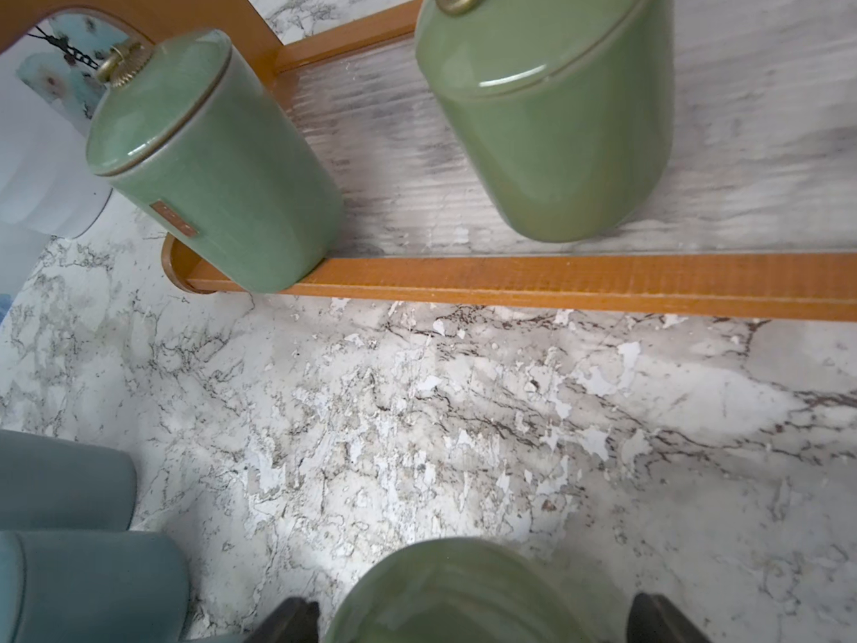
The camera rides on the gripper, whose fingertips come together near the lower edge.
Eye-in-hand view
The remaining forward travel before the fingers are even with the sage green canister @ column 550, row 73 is 6.9 cm.
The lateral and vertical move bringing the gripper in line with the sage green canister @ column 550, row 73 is 2.2 cm to the right and 10.4 cm up.
